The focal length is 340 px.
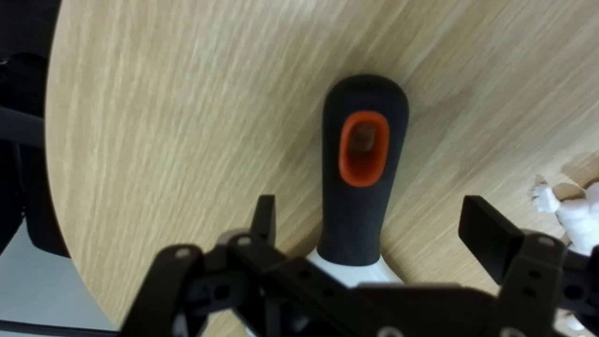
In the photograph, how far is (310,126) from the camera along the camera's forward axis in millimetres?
176

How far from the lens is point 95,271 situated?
29.1 centimetres

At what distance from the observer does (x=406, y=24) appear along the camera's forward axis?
14.0 cm

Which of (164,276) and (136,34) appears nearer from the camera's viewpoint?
(164,276)

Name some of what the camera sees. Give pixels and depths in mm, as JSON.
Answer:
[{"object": "round table", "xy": [164, 131], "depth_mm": 188}]

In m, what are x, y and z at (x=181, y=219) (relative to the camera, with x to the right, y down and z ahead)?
(-0.082, 0.034, 0.235)

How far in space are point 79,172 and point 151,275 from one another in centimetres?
15.7

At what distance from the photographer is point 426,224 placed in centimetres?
21.1

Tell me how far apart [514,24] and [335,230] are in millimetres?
120

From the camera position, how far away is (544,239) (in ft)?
0.38

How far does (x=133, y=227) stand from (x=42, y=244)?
0.67 metres

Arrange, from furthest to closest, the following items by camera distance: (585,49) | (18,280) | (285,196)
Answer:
(18,280)
(285,196)
(585,49)

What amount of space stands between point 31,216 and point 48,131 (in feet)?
2.16

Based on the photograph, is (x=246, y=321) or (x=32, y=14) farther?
(x=32, y=14)

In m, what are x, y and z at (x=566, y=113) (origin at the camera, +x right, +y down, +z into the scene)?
(0.119, -0.026, 0.155)

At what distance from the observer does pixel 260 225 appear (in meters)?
0.13

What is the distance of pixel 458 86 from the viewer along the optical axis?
153mm

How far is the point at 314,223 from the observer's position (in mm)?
222
